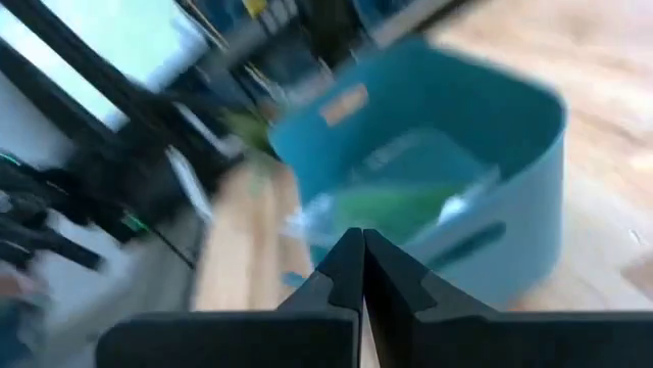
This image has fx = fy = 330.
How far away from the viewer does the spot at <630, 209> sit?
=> roughly 0.226m
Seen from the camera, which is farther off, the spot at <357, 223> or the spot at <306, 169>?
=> the spot at <306, 169>
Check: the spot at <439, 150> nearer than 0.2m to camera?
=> no
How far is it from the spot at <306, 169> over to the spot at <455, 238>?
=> roughly 0.228m
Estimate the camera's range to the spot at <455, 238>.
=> roughly 0.167m
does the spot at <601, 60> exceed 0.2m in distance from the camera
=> yes
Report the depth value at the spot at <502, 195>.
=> roughly 0.157m
